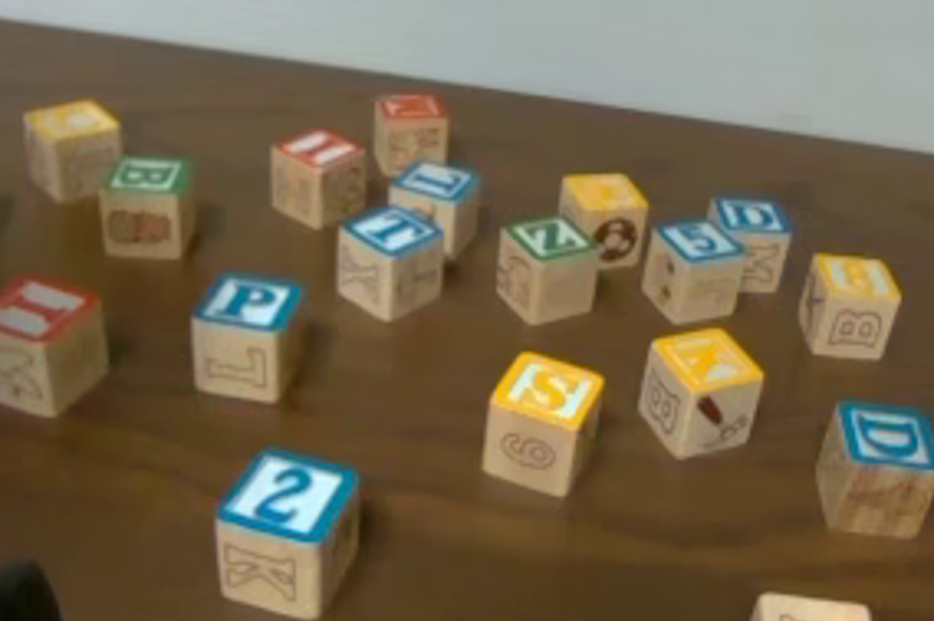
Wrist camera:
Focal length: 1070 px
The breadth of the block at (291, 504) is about 3.9 centimeters.
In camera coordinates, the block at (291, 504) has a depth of 28.3 centimeters.
